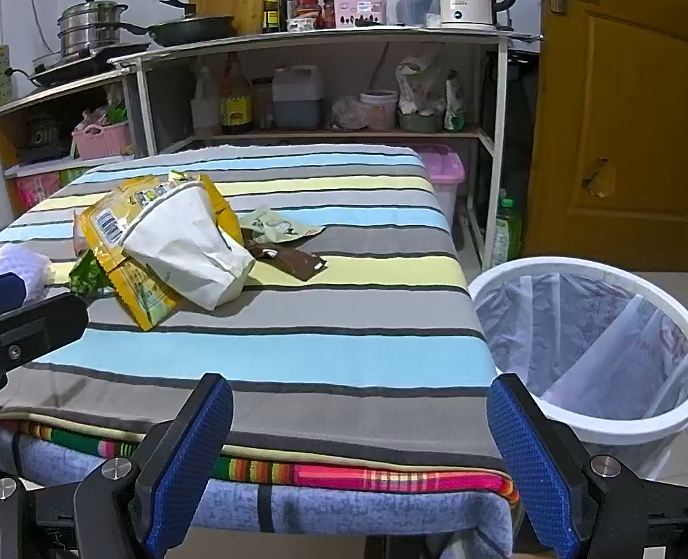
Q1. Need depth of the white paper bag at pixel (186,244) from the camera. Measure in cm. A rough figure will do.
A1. It's 27cm away.

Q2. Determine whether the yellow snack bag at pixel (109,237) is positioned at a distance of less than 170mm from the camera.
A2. No

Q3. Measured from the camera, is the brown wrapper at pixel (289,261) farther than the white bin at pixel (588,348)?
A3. No

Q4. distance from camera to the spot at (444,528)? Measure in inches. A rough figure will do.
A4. The spot at (444,528) sits about 7in away.

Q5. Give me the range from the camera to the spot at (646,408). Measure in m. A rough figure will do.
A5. Close to 0.34m.

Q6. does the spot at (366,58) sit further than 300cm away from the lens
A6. No

